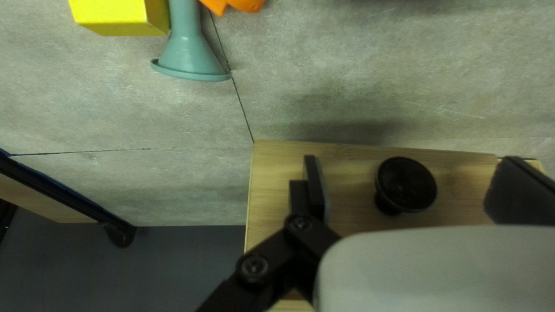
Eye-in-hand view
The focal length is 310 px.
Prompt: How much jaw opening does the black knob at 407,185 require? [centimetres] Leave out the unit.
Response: 3.1

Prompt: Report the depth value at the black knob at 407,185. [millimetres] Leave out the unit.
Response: 157

